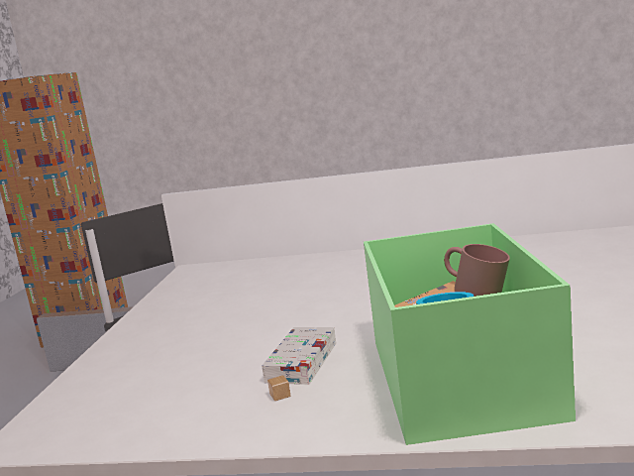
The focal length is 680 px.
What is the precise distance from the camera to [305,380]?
1.26 meters

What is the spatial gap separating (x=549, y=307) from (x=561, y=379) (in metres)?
0.12

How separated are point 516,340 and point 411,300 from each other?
0.925 feet

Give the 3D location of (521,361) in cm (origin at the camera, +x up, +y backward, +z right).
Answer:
(-18.2, -100.4, 30.2)

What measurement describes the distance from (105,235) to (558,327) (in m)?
1.90

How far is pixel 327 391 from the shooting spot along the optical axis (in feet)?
4.04

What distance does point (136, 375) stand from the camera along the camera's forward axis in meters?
1.41

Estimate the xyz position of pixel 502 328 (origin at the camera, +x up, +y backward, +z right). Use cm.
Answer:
(-13.2, -98.9, 27.0)

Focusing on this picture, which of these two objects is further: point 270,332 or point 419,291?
point 270,332

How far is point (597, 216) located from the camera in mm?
1946

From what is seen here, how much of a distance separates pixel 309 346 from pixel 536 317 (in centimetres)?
49.4

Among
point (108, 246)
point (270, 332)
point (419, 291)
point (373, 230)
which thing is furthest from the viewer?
point (108, 246)

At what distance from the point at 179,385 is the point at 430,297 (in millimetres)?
523

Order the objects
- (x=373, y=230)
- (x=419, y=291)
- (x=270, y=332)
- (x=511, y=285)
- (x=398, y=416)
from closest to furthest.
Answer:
(x=398, y=416) → (x=511, y=285) → (x=419, y=291) → (x=270, y=332) → (x=373, y=230)

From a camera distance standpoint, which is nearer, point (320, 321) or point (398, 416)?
point (398, 416)

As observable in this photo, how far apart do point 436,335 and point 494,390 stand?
0.13m

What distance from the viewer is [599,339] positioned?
1283 mm

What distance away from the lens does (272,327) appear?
61.40 inches

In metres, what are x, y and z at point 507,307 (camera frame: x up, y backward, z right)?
(-0.101, -0.981, 0.275)

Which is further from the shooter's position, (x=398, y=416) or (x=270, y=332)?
(x=270, y=332)

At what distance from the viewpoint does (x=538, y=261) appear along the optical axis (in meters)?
1.09

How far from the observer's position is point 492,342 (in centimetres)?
99.4

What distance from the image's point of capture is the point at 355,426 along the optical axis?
1.10 m
